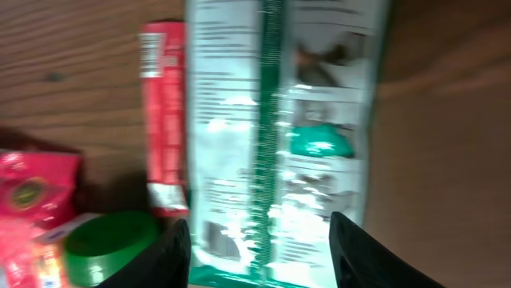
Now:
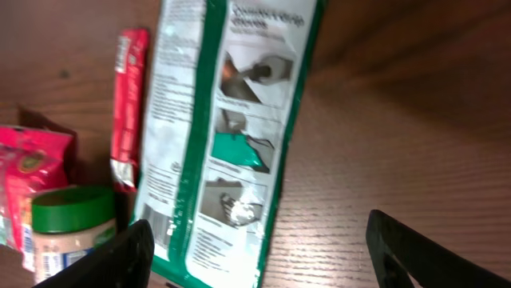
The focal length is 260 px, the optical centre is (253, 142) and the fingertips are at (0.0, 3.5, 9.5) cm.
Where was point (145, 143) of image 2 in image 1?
[195, 154]
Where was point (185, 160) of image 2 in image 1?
[256, 163]
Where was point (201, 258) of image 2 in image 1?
[293, 260]
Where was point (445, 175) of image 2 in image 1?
out of view
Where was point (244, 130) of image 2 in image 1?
[327, 119]
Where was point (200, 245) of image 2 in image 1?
[291, 248]
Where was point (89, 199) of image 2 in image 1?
[136, 236]
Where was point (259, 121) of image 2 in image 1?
[341, 106]
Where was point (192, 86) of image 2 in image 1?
[255, 78]
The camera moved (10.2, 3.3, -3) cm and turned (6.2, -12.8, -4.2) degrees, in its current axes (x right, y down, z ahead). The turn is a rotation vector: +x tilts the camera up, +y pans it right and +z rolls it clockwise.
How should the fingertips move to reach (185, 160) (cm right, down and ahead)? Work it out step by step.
Same point in image 1: (256, 163)
Lens distortion: small
Corrected for the turn = (256, 163) rotated by (-6.2, 12.8, 4.2) degrees = (313, 195)
Disparity in x = 313 - 185 = 128 px
Pixels from centre = 313 - 253 = 60 px
Depth = (focal length × move right - pixels from centre × move ahead) / disparity = (260 × 10.2 - 60 × (-3)) / 128 = (2652 - (-180)) / 128 = 2832 / 128 = 22.1 cm
Right of the camera = (x - centre x) × depth / focal length = (185 - 253) × 22.1 / 260 = -5.8 cm
Down from the camera = (y - centre y) × depth / focal length = (160 - 142) × 22.1 / 260 = 1.5 cm
Offset = (right, down, depth) - fingertips = (-5.8, 1.5, 22.1) - (0.0, 3.5, 9.5) = (-5.8, -2.0, 12.6) cm
Between the fingers? no
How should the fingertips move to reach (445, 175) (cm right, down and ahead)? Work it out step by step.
Same point in image 1: out of view, so can't triangulate
Depth ≈ 15.7 cm
Right of the camera ≈ 11.8 cm
Down from the camera ≈ 2.0 cm
Offset = (right, down, depth) - fingertips = (11.8, 2.0, 15.7) - (0.0, 3.5, 9.5) = (11.8, -1.5, 6.2) cm
Between the fingers? no
